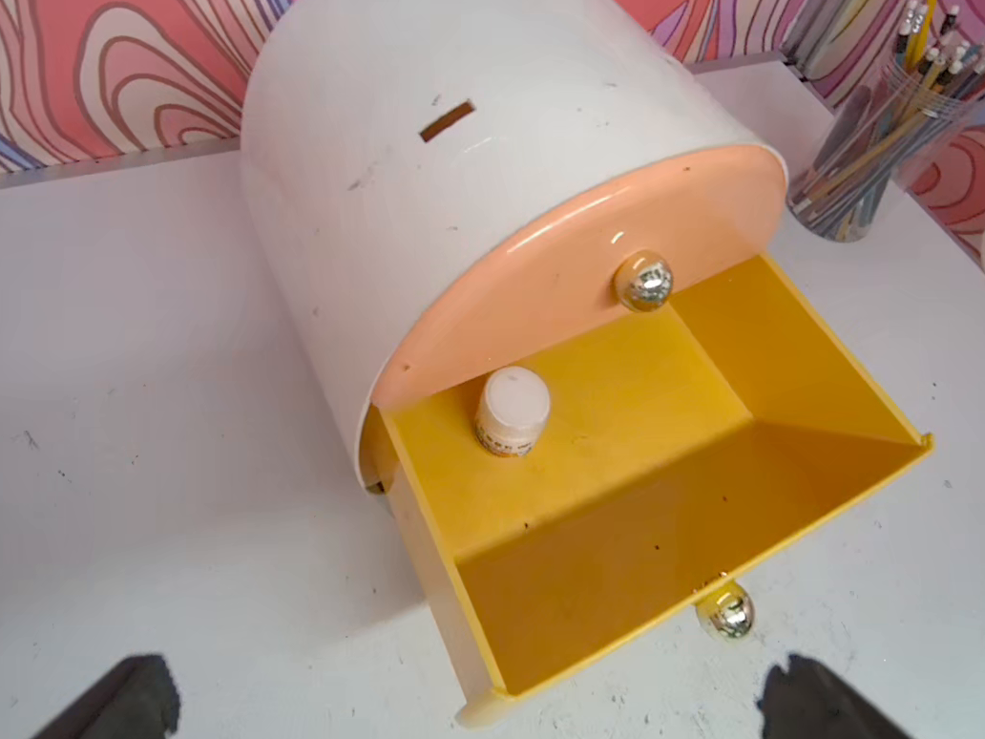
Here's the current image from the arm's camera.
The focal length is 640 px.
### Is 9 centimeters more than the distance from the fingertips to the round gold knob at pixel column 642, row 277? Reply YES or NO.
NO

